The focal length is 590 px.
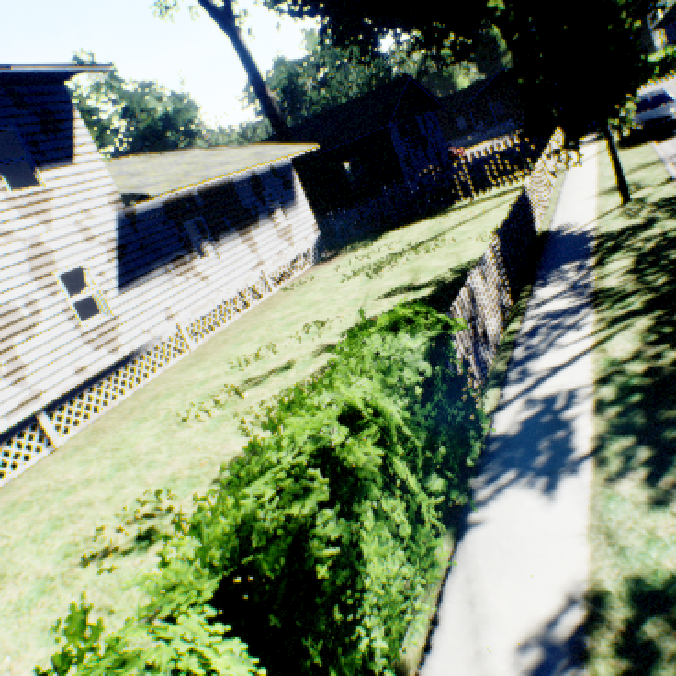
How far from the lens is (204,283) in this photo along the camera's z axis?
19.0 m

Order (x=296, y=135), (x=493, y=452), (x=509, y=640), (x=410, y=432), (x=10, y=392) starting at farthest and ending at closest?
(x=296, y=135), (x=10, y=392), (x=493, y=452), (x=410, y=432), (x=509, y=640)

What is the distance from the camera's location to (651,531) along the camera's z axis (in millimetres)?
4422

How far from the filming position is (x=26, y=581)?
27.4 feet

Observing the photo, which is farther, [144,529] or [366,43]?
[366,43]

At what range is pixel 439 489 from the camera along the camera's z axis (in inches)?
210

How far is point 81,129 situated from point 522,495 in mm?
15430

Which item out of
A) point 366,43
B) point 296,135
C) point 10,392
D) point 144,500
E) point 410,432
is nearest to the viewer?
point 410,432

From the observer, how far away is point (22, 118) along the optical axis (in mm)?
14716

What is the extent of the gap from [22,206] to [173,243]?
461 cm

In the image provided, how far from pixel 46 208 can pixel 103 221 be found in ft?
5.24

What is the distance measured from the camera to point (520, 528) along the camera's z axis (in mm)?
5085

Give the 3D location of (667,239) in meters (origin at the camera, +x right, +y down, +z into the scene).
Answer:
(6.08, -1.82, 10.27)

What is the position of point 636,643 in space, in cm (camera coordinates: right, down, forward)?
(190, 193, 368)

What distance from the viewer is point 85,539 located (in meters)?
8.76

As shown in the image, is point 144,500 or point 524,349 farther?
point 144,500

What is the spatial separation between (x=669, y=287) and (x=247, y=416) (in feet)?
24.1

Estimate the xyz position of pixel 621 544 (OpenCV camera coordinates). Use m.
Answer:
(2.19, 1.58, 4.43)

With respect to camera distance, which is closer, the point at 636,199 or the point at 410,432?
the point at 410,432

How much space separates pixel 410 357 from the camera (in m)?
5.31

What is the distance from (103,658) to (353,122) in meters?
31.1

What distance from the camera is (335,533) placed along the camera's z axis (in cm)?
357

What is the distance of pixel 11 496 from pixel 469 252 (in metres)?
12.0
